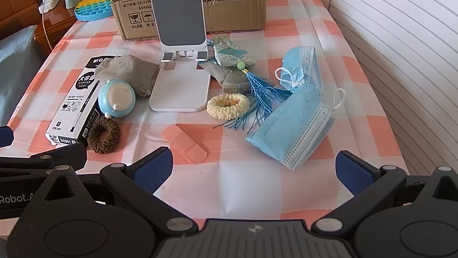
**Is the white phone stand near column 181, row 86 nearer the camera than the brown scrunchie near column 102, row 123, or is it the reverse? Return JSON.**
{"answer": "brown scrunchie"}

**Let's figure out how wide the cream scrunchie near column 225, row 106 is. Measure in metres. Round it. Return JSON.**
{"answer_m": 0.05}

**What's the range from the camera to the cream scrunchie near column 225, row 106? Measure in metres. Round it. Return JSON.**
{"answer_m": 0.29}

